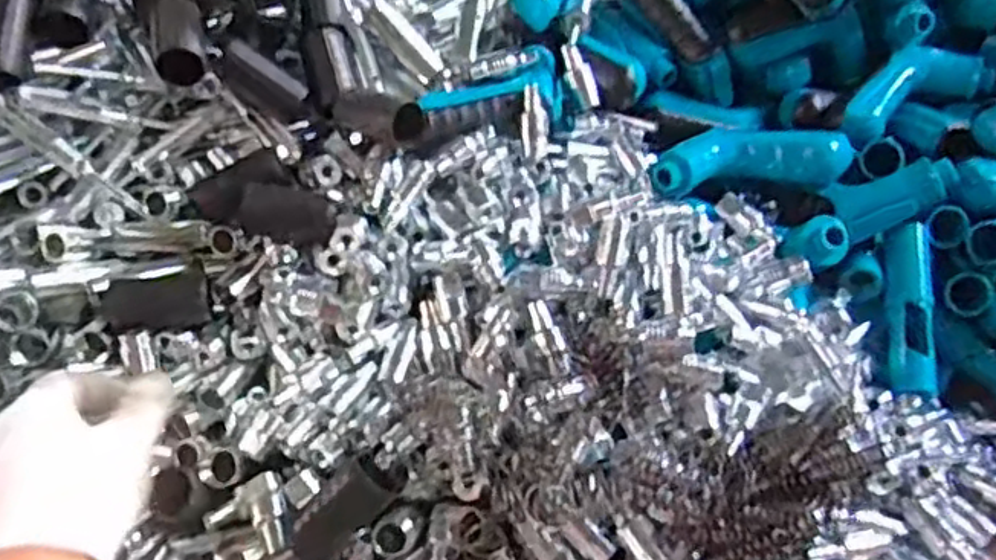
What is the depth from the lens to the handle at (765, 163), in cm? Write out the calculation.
Opposite edges: (654, 164), (853, 158)
True span across the line of sight ≈ 14.7 cm
Apparent span = √((853 - 654)² + (164 - 158)²) = 199 px
Focal length ≈ 890 px
Depth = focal length × true span / apparent span = 890 × 14.7 / 199 = 65.7 cm
